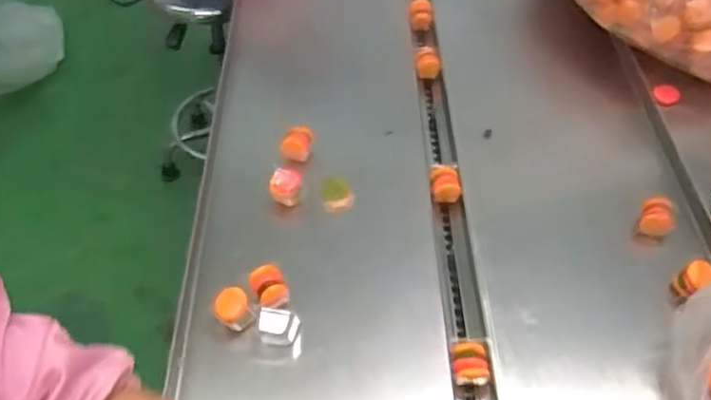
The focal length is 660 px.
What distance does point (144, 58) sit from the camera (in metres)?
1.958

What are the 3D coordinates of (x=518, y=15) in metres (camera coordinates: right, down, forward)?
(0.275, -0.311, 1.109)

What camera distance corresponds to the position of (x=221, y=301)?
0.563 meters

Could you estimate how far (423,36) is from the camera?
2.874 feet

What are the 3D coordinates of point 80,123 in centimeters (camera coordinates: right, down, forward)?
(-75.7, -20.9, 180.1)

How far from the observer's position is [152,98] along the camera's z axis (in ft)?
6.276

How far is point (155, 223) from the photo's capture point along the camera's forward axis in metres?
1.672

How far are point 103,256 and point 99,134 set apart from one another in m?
0.400

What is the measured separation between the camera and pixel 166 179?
168.7 cm

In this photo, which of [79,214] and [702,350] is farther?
[79,214]

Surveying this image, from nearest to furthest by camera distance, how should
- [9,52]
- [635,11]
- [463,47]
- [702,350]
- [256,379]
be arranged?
[702,350]
[256,379]
[635,11]
[463,47]
[9,52]

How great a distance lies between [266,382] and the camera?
577 millimetres

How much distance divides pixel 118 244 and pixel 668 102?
4.275ft

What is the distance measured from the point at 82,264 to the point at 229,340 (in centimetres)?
111.0

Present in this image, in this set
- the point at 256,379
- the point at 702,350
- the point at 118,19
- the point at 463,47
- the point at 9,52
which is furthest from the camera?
the point at 118,19

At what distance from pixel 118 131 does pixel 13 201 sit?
1.149 ft

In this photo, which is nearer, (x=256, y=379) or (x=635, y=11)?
(x=256, y=379)

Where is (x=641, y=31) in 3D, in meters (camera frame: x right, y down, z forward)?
(0.320, -0.189, 0.738)

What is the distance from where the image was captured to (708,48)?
69.9 cm

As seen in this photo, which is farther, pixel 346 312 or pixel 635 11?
pixel 635 11

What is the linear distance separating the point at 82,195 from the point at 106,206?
0.068 metres

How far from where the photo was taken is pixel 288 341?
1.831ft

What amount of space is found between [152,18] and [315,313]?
160.8 centimetres
